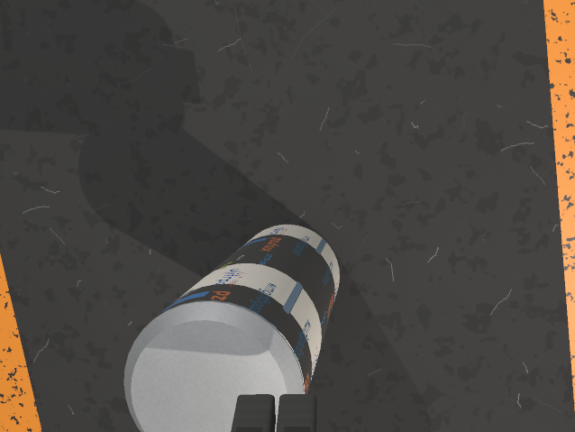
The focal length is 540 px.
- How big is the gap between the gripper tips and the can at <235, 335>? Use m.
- 0.032m
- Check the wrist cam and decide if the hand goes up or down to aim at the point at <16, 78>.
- up
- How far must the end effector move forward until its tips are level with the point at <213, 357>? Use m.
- 0.027m
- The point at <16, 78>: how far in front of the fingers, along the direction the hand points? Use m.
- 0.195m
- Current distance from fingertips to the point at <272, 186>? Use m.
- 0.167m
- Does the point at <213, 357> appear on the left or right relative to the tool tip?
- left
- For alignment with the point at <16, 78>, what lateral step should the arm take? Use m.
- 0.148m left
